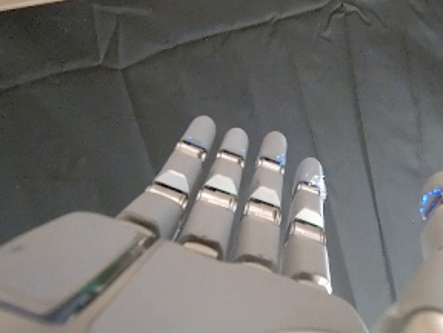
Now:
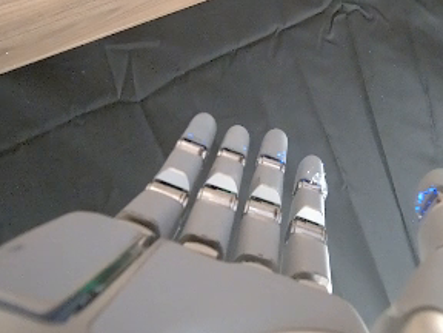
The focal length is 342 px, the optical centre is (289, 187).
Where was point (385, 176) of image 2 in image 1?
[367, 183]
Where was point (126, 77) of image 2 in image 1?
[112, 42]
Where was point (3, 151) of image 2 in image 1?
out of view
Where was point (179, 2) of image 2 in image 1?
out of view
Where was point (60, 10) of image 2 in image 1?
out of view
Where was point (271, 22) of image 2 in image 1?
[269, 9]
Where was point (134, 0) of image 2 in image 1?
out of view
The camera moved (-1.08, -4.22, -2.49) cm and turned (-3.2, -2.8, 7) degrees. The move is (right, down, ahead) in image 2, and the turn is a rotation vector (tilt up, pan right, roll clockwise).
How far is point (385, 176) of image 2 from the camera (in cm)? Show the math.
In image 1: (367, 183)
Lens distortion: small
Corrected for the turn = (367, 183) rotated by (3.2, 2.8, -7) degrees = (383, 153)
Disparity in y = 153 - 176 = -23 px
Pixels from centre = 153 - 187 = -34 px
Depth = (focal length * move down - pixels from centre * move ahead) / disparity = (342 * (-4.22) - (-34) * (-2.49)) / (-23) = (-1443.24 - 84.66) / (-23) = -1527.9 / (-23) = 66.4 cm
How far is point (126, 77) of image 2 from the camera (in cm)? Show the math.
In image 1: (112, 42)
Lens distortion: small, but non-square pixels can throw off triangulation
Depth by eye: about 59.6 cm
